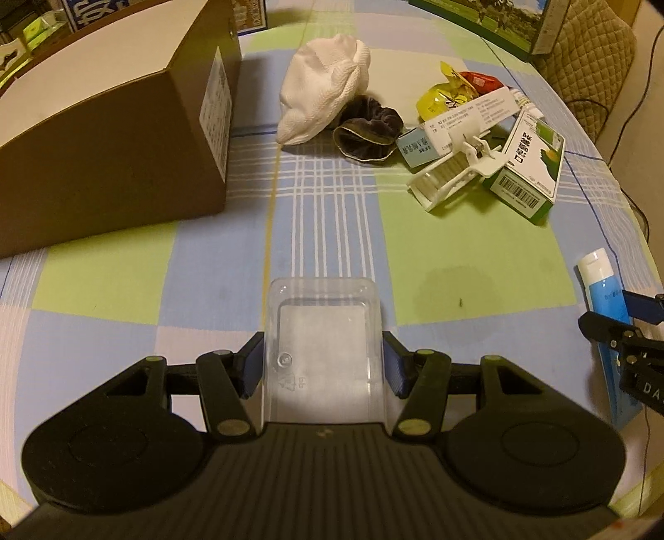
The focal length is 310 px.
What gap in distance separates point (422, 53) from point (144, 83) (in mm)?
360

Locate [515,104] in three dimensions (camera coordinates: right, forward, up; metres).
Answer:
(0.170, 0.213, 0.142)

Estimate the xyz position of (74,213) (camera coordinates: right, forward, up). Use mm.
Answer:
(-189, 173, 36)

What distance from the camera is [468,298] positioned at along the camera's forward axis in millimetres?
179

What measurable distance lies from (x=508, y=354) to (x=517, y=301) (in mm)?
39

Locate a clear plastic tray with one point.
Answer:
(322,332)

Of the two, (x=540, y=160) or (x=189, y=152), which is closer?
(x=189, y=152)

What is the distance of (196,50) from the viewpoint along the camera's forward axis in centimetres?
14.0

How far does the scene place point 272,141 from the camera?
244 millimetres

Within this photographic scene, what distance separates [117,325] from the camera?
171 mm

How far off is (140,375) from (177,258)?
129 mm

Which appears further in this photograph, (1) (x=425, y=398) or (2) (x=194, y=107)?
(2) (x=194, y=107)

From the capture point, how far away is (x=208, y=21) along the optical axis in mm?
159

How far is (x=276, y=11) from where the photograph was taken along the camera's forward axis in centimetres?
41.0

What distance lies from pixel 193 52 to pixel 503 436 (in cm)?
21.2

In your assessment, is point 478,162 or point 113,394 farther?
point 478,162

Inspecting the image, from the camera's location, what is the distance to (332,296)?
0.479ft

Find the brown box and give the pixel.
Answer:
(112, 137)

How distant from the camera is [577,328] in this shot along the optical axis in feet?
0.536
